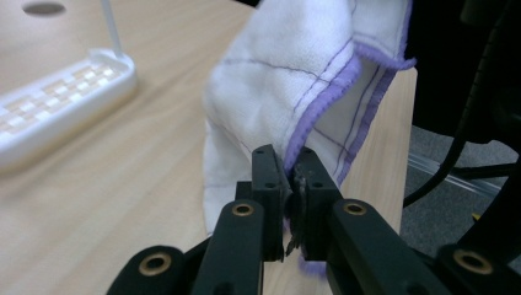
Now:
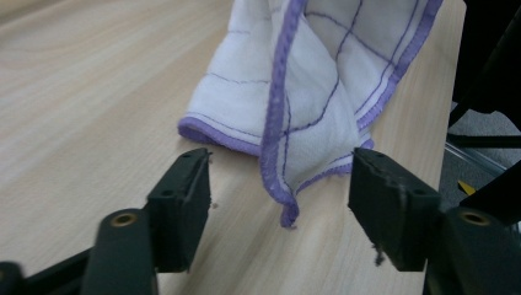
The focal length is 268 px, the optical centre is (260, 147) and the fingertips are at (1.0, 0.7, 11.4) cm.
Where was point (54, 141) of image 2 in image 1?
[94, 240]
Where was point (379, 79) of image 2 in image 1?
[336, 163]
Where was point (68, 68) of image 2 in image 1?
[100, 180]
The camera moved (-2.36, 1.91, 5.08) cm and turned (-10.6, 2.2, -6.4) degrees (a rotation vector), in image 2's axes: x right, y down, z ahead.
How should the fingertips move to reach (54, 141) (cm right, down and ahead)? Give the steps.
In image 1: (94, 240)
Lens distortion: small
Corrected for the turn = (94, 240) rotated by (10.6, -2.2, 6.4) degrees = (80, 170)
Disparity in y = 170 - 141 = 29 px
Pixels from centre = 170 - 147 = 23 px
Depth = (focal length × move down - pixels from centre × move ahead) / disparity = (268 × 1.91 - 23 × 5.08) / 29 = (511.88 - 116.84) / 29 = 395.04 / 29 = 13.6 cm
Right of the camera = (x - centre x) × depth / focal length = (54 - 260) × 13.6 / 268 = -10.5 cm
Down from the camera = (y - centre y) × depth / focal length = (141 - 147) × 13.6 / 268 = -0.3 cm
Offset = (right, down, depth) - fingertips = (-10.5, -0.3, 13.6) - (1.0, 0.7, 11.4) = (-11.5, -1.0, 2.2) cm
Between the fingers? no
